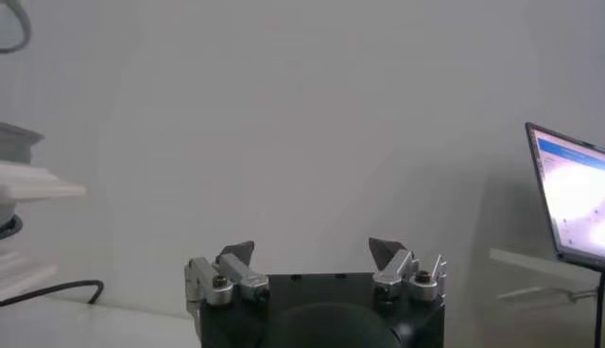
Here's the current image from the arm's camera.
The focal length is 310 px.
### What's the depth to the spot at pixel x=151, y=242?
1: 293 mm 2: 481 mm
2

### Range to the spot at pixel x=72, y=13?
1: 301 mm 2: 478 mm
2

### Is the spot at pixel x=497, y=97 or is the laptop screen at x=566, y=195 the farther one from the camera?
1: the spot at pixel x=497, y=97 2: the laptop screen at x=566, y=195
1

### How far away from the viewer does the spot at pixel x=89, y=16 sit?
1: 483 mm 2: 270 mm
1

